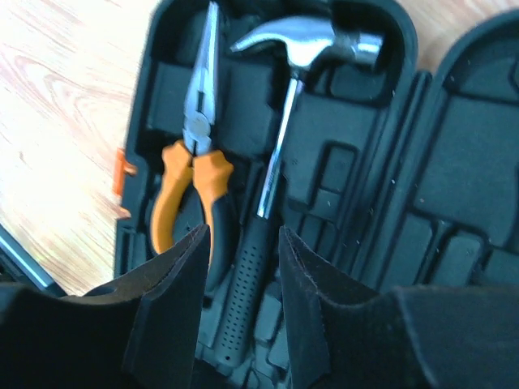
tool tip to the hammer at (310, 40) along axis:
0.071 meters.
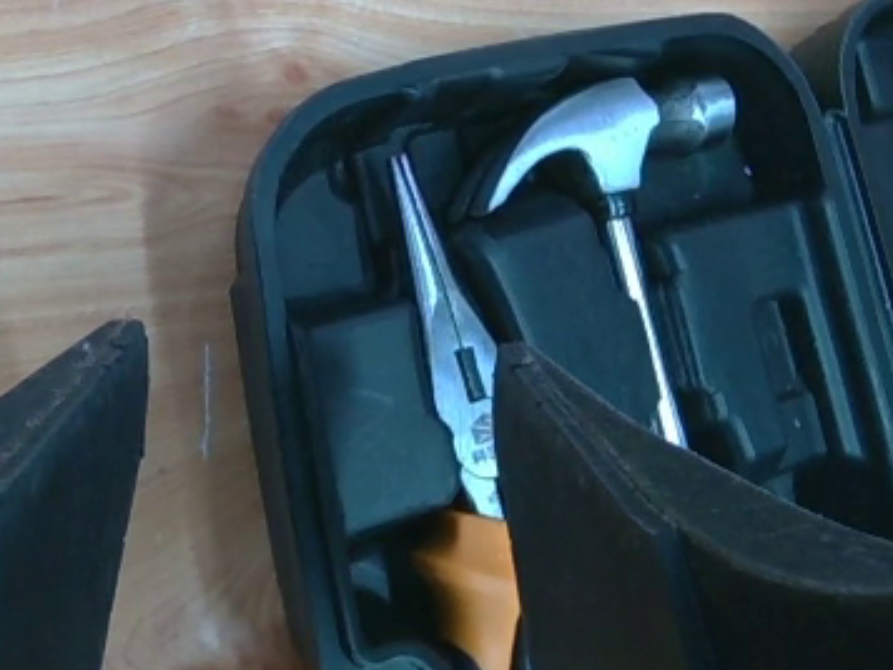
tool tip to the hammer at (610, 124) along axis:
0.074 meters.
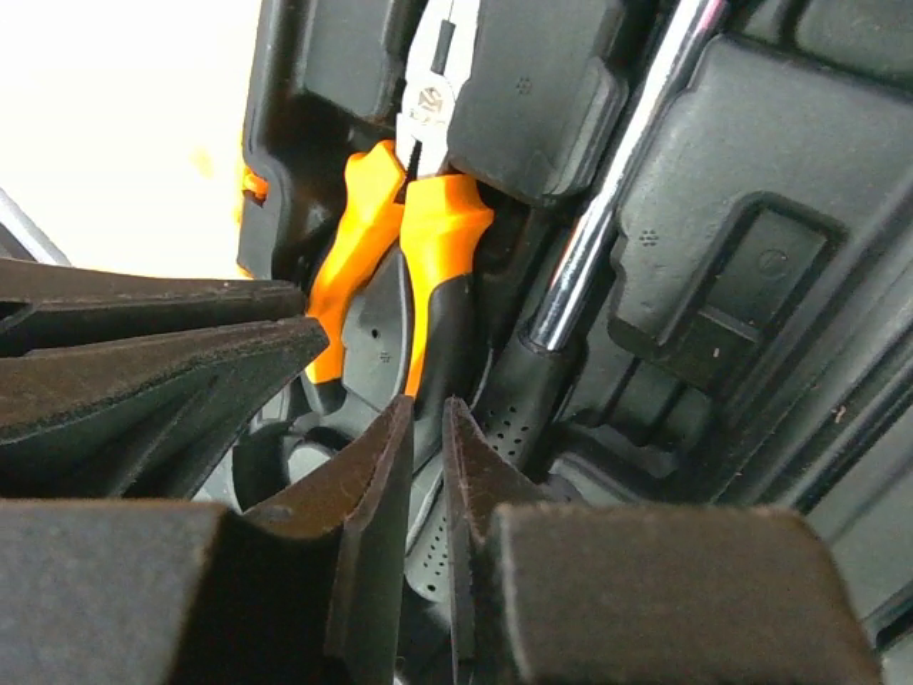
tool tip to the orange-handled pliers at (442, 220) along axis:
0.023 meters.
